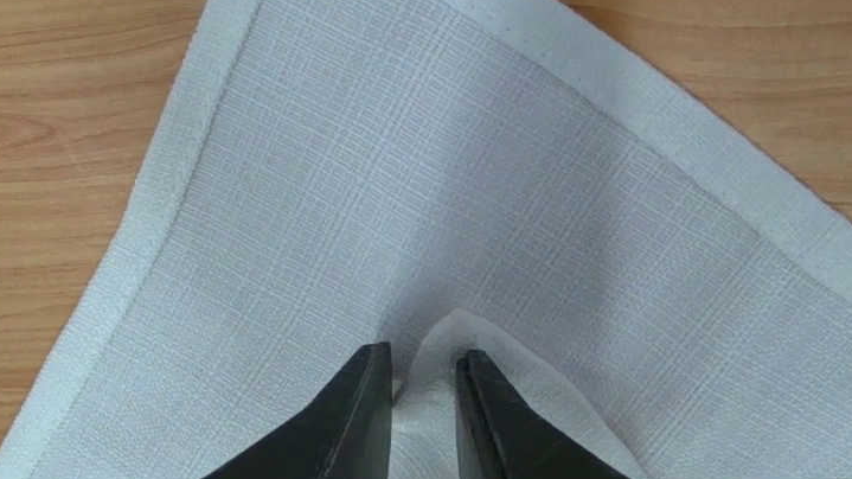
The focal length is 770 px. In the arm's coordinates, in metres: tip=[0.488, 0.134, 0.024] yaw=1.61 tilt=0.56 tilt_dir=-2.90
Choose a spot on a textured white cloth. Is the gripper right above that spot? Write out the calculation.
Textured white cloth: pixel (435, 180)
Where the gripper would land: (427, 358)
Offset right in the image ≈ 0.002 m
Offset up in the image ≈ 0.036 m
Image right, in the arm's axes = (cos(yaw), sin(yaw)) = (cos(1.61), sin(1.61)) = (-0.039, 0.999)
Image up, in the arm's axes = (-sin(yaw), cos(yaw)) = (-0.999, -0.039)
Move = offset right × image right + offset up × image up = 0.002 × (-0.039, 0.999) + 0.036 × (-0.999, -0.039) = (-0.036, 0.001) m
Goal = tip + move = (0.488, 0.134) + (-0.036, 0.001) = (0.452, 0.135) m
Length of the move = √((-0.036)² + 0.001²) = 0.036 m
Lined up (within 0.02 m)? 0.036 ≥ 0.02, so no
